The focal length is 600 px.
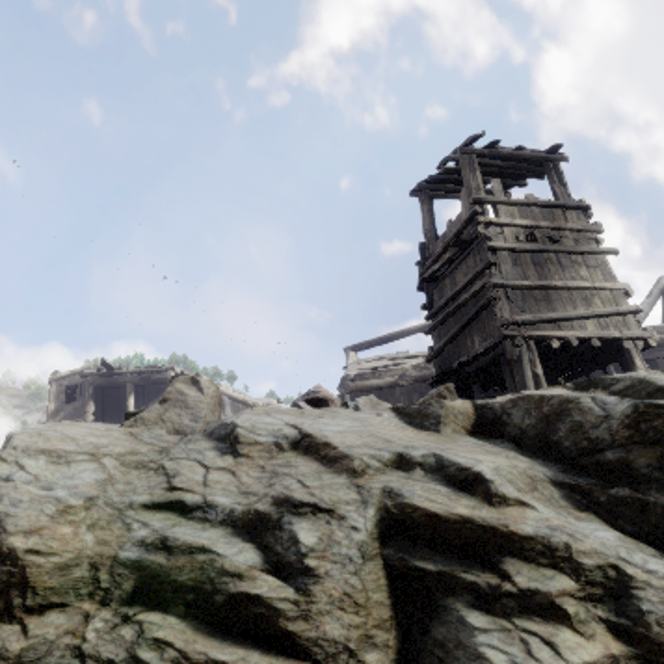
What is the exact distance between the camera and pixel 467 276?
1586 cm

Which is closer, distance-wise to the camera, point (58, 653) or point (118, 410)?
point (58, 653)

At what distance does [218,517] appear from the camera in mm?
4663

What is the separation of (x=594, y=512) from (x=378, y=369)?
2046 cm

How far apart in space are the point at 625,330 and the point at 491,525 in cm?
1233

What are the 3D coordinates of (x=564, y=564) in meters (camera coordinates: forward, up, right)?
(4.51, -1.62, 1.57)

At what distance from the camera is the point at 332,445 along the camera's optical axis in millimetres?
5280

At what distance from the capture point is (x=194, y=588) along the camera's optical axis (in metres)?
4.18

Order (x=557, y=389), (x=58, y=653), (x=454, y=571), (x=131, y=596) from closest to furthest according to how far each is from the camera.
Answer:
(x=58, y=653) < (x=131, y=596) < (x=454, y=571) < (x=557, y=389)

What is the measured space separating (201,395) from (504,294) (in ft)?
33.6

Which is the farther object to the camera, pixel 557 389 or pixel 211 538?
pixel 557 389

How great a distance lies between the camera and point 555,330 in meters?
14.9

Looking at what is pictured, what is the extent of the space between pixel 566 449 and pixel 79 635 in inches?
180

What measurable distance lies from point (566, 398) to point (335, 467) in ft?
8.24

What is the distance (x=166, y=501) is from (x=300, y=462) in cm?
120

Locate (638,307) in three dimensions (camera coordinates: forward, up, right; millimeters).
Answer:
(15582, 584, 7156)

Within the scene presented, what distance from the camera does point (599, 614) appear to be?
175 inches

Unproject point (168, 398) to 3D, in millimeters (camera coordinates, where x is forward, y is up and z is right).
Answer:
(6279, -735, -1801)

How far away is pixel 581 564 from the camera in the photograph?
4.53 m

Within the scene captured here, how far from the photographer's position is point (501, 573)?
177 inches

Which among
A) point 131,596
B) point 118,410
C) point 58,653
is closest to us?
point 58,653

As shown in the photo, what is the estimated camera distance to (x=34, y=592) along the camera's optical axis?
3.88 metres

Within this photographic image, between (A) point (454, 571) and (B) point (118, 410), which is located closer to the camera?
(A) point (454, 571)
